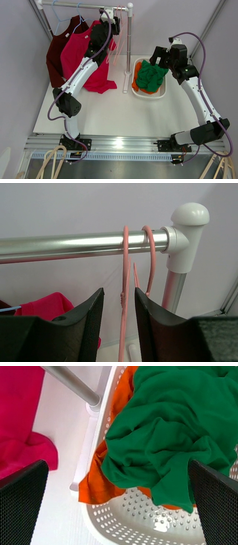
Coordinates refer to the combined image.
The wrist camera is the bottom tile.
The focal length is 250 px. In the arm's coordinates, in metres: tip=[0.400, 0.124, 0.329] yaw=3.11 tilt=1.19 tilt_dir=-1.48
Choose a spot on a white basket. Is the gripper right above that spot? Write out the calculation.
White basket: at (168, 533)
Going straight down, the gripper lands at: (165, 484)
Offset right in the image: about -0.014 m
Offset up in the image: about -0.073 m
Image right, in the arm's axes = (cos(yaw), sin(yaw)) = (cos(3.11), sin(3.11)) = (-1.000, 0.032)
Image up, in the arm's axes = (-sin(yaw), cos(yaw)) = (-0.032, -1.000)
Move = offset right * image right + offset up * image up = -0.014 * (-1.000, 0.032) + (-0.073) * (-0.032, -1.000) = (0.016, 0.073) m
Target = tip + move = (0.400, 0.124) + (0.016, 0.073) = (0.416, 0.197) m
Length of the move = sqrt(0.016^2 + 0.073^2) = 0.075 m
Lined up (within 0.02 m)? 0.075 >= 0.02, so no
